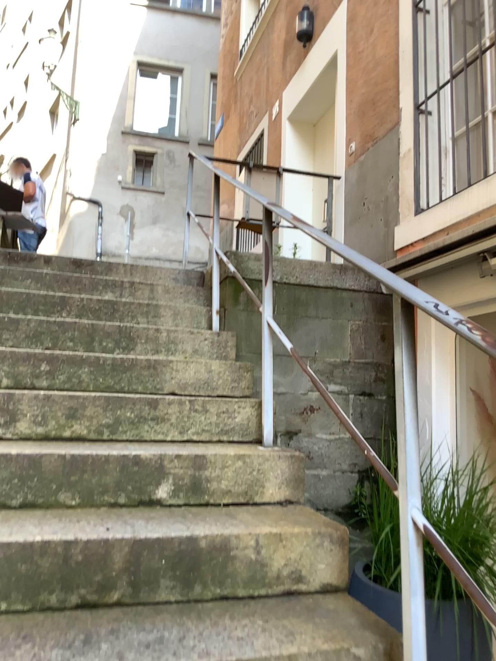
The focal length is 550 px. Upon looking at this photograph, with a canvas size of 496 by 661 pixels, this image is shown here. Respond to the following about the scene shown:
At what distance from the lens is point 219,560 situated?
4.71ft

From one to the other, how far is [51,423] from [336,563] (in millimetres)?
1049

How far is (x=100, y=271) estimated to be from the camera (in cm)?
337

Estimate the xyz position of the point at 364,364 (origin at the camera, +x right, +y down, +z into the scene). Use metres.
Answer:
(0.70, 0.22, 3.32)

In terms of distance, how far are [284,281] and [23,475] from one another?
204 cm

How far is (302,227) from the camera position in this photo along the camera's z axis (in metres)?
1.70

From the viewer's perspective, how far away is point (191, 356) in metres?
2.61

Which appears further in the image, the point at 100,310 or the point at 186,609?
the point at 100,310

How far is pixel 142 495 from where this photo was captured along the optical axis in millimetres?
1695

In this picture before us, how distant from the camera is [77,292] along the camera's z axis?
3.03m

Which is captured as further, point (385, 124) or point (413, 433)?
point (385, 124)

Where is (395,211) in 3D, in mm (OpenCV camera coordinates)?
(945, -756, 3545)

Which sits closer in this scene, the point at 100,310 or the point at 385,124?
the point at 100,310

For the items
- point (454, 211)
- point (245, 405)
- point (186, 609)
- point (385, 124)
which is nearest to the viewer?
point (186, 609)

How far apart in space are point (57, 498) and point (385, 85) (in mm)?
3390

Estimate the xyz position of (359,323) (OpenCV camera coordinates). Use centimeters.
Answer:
(67, -4, 336)

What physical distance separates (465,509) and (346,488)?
1291mm

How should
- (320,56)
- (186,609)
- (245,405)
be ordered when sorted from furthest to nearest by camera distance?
(320,56) → (245,405) → (186,609)

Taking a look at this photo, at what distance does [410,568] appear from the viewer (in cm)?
106

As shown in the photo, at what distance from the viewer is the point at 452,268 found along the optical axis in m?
2.81

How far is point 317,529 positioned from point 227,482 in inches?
13.6

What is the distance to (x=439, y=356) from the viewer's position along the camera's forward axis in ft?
9.46

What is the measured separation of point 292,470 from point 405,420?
0.82 m
